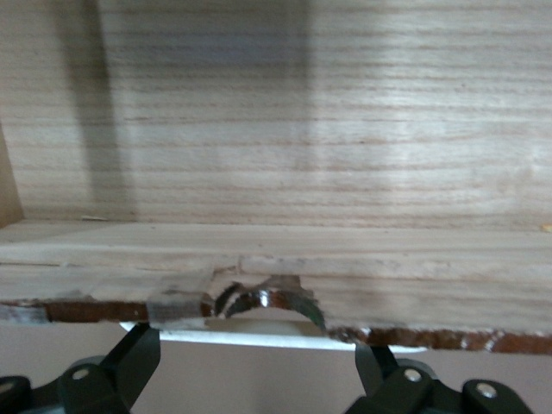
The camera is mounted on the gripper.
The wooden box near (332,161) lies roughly 95 mm from the fingertips.
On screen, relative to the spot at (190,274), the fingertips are lower.
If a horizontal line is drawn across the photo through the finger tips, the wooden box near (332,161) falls above it.
